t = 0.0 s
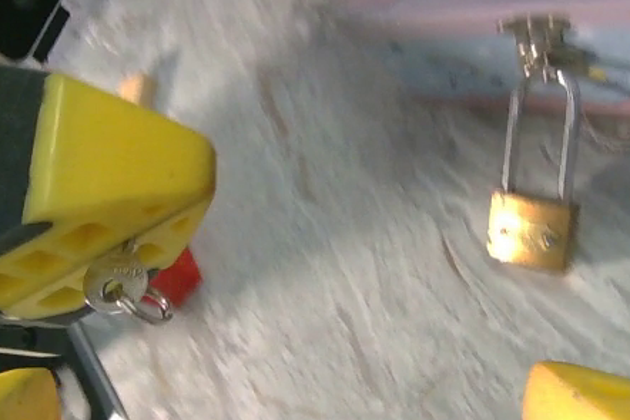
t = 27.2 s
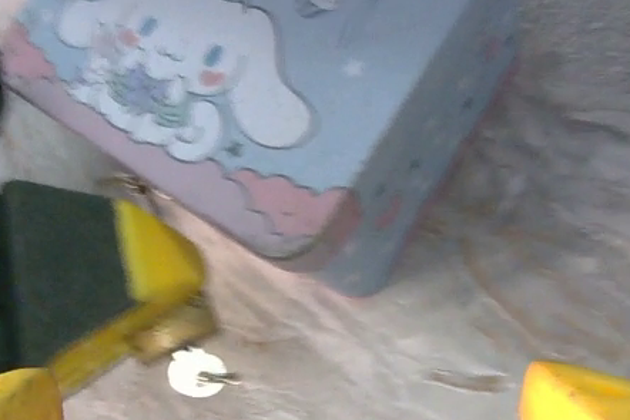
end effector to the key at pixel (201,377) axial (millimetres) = 99
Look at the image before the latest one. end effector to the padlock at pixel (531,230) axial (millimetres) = 104
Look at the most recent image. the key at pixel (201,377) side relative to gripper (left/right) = left
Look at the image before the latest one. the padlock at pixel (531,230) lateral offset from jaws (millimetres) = 88 to the right
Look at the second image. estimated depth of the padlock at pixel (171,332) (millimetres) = 187
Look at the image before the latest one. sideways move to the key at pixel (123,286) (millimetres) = 41 to the left
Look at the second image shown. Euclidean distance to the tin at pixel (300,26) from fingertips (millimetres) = 115
